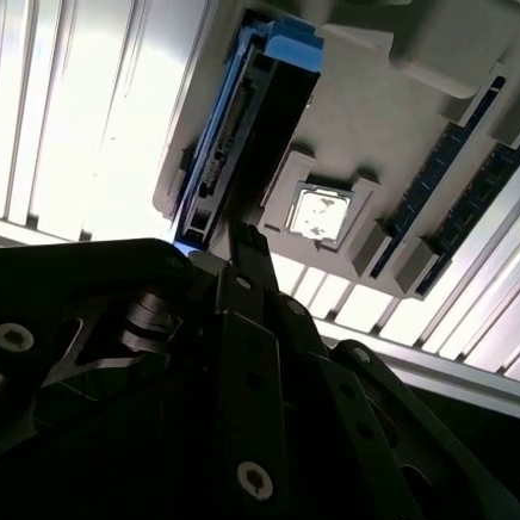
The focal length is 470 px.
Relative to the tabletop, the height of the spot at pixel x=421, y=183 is 2.0 cm.
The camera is 31.2 cm above the tabletop.
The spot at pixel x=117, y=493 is 27.2 cm above the tabletop.
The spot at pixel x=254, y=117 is 15.6 cm above the tabletop.
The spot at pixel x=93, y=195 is 0.0 cm above the tabletop.
